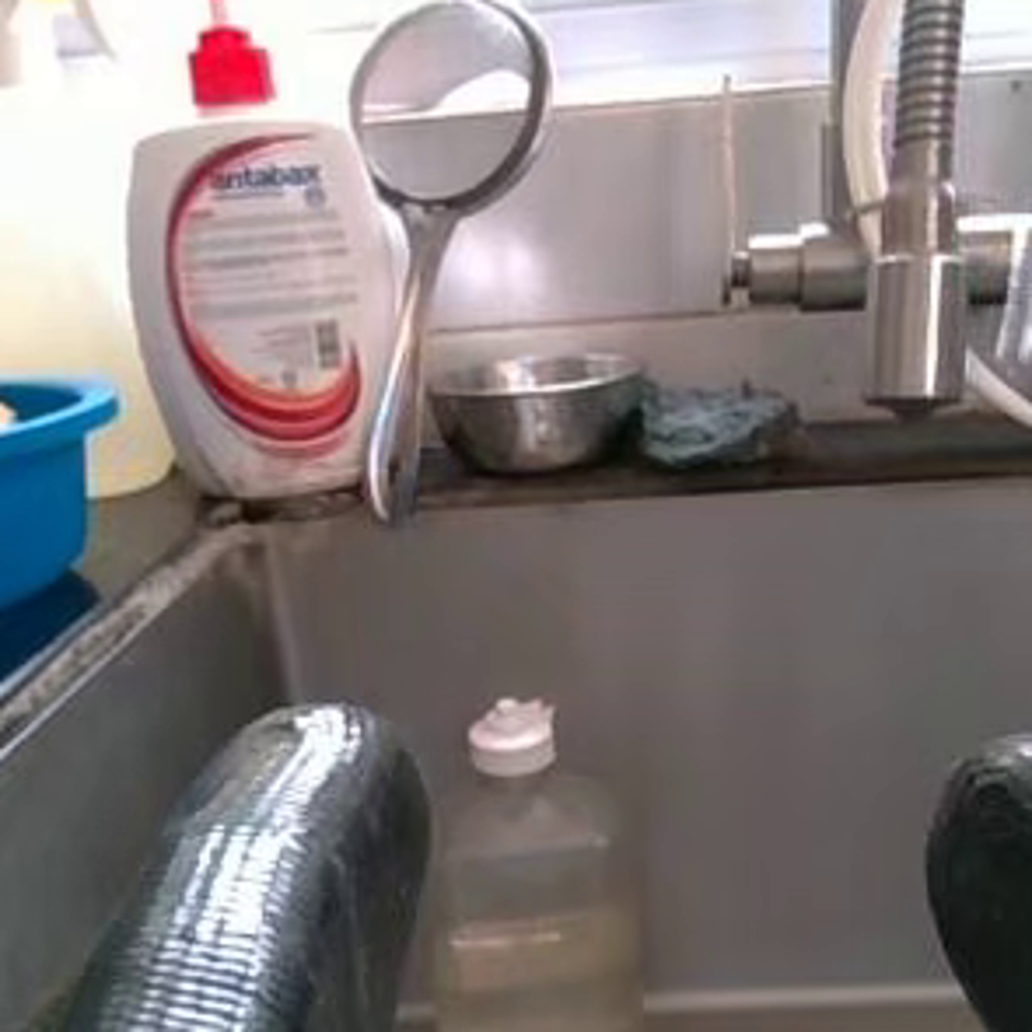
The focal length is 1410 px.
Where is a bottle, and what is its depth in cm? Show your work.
Position in the image: (536, 984)
Edges: (443, 928), (635, 913)
Size in pixels = √((635 - 443)² + (928 - 913)²) = 193 px
True size ≈ 7.2 cm
Distance = focal length · true size / size in pixels = 1410 · 7.2 / 193 = 52.6 cm
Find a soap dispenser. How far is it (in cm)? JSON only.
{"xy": [33, 169], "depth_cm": 50.1}
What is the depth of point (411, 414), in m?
0.52
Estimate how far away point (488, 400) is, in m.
0.51
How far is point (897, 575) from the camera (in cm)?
51.8
